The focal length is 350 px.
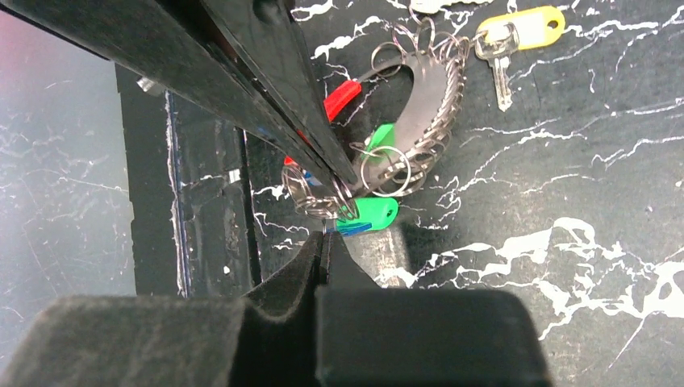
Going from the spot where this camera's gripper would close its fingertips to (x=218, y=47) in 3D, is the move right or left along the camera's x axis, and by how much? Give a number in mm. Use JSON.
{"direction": "left", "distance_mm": 30}

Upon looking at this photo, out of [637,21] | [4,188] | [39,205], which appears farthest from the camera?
[4,188]

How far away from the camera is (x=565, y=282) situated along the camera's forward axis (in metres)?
0.194

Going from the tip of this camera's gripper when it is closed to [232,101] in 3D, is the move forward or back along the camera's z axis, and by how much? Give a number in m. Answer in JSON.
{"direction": "back", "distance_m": 0.038}

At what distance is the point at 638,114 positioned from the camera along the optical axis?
0.617 feet

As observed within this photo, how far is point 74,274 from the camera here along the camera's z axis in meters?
0.333

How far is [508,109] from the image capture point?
0.211 meters

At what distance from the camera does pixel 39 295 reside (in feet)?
1.146

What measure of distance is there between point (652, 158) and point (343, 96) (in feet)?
0.565

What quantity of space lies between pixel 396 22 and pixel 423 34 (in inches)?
0.85

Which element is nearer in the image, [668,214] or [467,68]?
[668,214]

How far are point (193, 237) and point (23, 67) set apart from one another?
308 mm

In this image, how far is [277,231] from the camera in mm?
259

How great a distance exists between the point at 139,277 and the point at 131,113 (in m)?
0.150

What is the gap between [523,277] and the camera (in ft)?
0.661

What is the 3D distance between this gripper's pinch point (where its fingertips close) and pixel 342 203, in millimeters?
19

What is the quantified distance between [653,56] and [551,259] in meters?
0.123

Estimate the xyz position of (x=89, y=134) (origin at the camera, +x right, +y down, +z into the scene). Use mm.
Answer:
(-249, -62, 339)

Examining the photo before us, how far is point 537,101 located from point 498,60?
0.036 m

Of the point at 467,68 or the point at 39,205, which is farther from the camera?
the point at 39,205

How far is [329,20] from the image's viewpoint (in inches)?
10.11

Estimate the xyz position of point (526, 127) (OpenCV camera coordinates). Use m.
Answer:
(0.109, -0.041, 0.207)

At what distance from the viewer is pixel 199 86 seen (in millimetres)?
104

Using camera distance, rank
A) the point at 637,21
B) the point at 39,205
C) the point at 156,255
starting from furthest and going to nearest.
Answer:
the point at 39,205, the point at 156,255, the point at 637,21

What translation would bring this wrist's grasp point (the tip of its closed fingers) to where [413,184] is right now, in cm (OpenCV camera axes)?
(4.2, -2.4, 1.7)

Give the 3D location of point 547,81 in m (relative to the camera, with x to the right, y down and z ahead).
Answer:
(0.121, -0.068, 0.204)

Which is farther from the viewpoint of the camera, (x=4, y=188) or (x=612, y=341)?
(x=4, y=188)
